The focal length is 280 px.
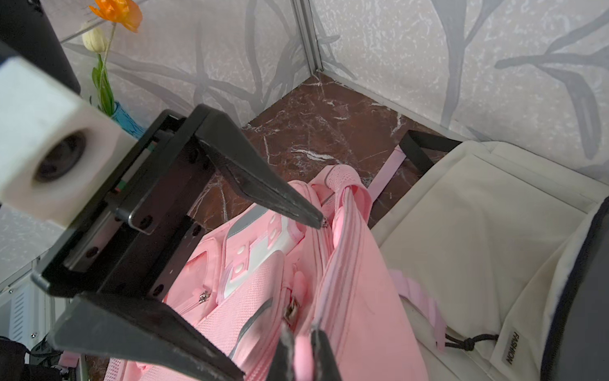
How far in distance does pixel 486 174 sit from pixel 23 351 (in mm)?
711

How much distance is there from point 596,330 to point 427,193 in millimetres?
213

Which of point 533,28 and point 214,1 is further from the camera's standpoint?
point 214,1

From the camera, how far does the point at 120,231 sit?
0.142 metres

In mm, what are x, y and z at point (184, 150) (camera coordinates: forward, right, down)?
(143, -63, -20)

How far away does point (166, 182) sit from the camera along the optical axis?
0.138 metres

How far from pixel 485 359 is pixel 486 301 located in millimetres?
59

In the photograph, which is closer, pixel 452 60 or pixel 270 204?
pixel 270 204

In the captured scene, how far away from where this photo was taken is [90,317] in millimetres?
114

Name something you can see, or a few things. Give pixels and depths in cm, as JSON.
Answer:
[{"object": "cream backpack", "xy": [470, 233], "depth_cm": 37.2}]

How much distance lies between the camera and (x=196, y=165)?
156 mm

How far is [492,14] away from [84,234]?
494 mm

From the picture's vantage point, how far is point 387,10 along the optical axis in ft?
1.625

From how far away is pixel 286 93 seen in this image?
778 mm

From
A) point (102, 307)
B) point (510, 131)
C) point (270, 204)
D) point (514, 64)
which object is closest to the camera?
point (102, 307)

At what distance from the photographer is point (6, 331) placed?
526 mm

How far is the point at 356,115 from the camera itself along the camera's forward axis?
0.603m

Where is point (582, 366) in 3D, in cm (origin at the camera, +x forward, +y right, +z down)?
(23.8, 23.3, 13.8)
